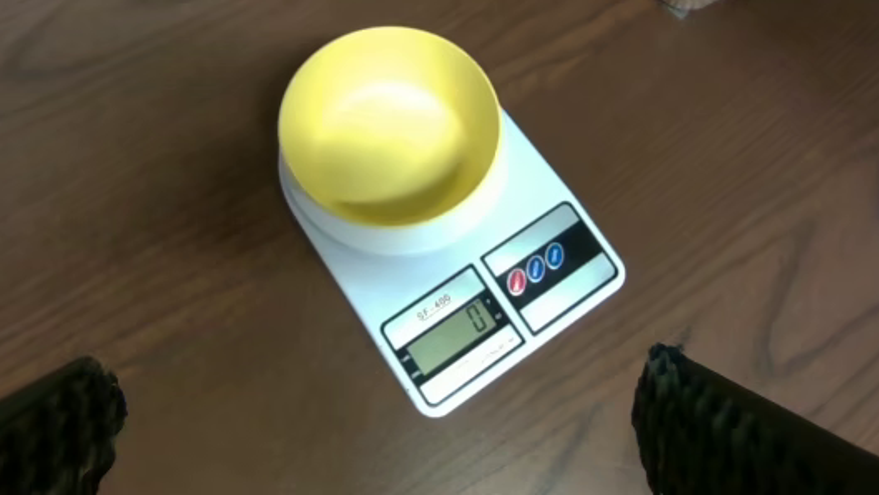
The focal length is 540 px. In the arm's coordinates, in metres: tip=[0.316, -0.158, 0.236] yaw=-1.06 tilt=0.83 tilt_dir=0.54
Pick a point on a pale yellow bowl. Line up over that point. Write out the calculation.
Pale yellow bowl: pixel (387, 110)
Spot straight below the gripper: (386, 401)
Error right in the picture ~ 0.000 m
Error up in the picture ~ 0.170 m
Picture right, in the arm's axes = (cos(yaw), sin(yaw)) = (cos(-1.06), sin(-1.06)) = (0.489, -0.872)
Picture up, in the arm's axes = (-sin(yaw), cos(yaw)) = (0.872, 0.489)
Move = error right * picture right + error up * picture up = 0.000 * (0.489, -0.872) + 0.170 * (0.872, 0.489) = (0.148, 0.083) m
Goal = tip + move = (0.316, -0.158) + (0.148, 0.083) = (0.464, -0.075) m
Length of the move = sqrt(0.148**2 + 0.083**2) = 0.170 m
Lined up already (within 0.02 m)? 0.170 >= 0.02, so no
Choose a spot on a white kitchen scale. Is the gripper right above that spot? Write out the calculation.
White kitchen scale: pixel (462, 304)
Spot straight below the gripper: (386, 401)
Error right in the picture ~ 0.046 m
Error up in the picture ~ 0.055 m
Picture right, in the arm's axes = (cos(yaw), sin(yaw)) = (cos(-1.06), sin(-1.06)) = (0.489, -0.872)
Picture up, in the arm's axes = (-sin(yaw), cos(yaw)) = (0.872, 0.489)
Move = error right * picture right + error up * picture up = 0.046 * (0.489, -0.872) + 0.055 * (0.872, 0.489) = (0.070, -0.013) m
Goal = tip + move = (0.316, -0.158) + (0.070, -0.013) = (0.386, -0.171) m
Length of the move = sqrt(0.070**2 + (-0.013)**2) = 0.071 m
Lined up (within 0.02 m)? 0.071 >= 0.02, so no
